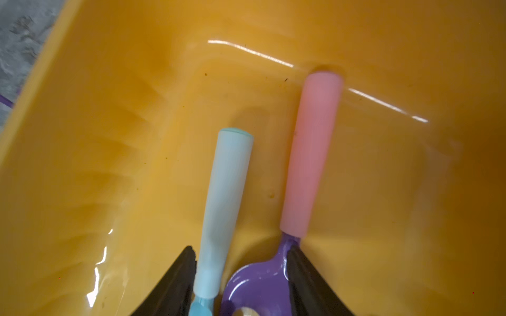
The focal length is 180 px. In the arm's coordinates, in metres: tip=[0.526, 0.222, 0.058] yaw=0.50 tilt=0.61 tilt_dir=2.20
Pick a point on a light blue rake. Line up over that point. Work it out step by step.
Light blue rake: pixel (227, 205)
Going straight down, the gripper lands at: (247, 238)
Gap right in the picture ~ -0.011 m
Gap up in the picture ~ 0.023 m
Picture right, in the arm's axes = (cos(yaw), sin(yaw)) = (cos(0.50), sin(0.50)) = (0.878, 0.479)
Picture up, in the arm's axes = (-sin(yaw), cos(yaw)) = (-0.479, 0.878)
Move = gap right * picture right + gap up * picture up = -0.011 * (0.878, 0.479) + 0.023 * (-0.479, 0.878) = (-0.021, 0.015) m
Goal = tip + move = (0.526, 0.222) + (-0.021, 0.015) = (0.505, 0.237) m
Distance to move = sqrt((-0.021)**2 + 0.015**2) = 0.026 m
Lined up to begin with (within 0.02 m)? 0.026 >= 0.02, so no
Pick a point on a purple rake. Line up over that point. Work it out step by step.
Purple rake: pixel (309, 164)
Going straight down, the gripper lands at: (247, 238)
Gap right in the picture ~ 0.039 m
Gap up in the picture ~ 0.047 m
Picture right, in the arm's axes = (cos(yaw), sin(yaw)) = (cos(0.50), sin(0.50)) = (0.878, 0.479)
Picture up, in the arm's axes = (-sin(yaw), cos(yaw)) = (-0.479, 0.878)
Move = gap right * picture right + gap up * picture up = 0.039 * (0.878, 0.479) + 0.047 * (-0.479, 0.878) = (0.012, 0.060) m
Goal = tip + move = (0.526, 0.222) + (0.012, 0.060) = (0.538, 0.282) m
Distance to move = sqrt(0.012**2 + 0.060**2) = 0.061 m
Lined up to begin with (within 0.02 m)? 0.061 >= 0.02, so no
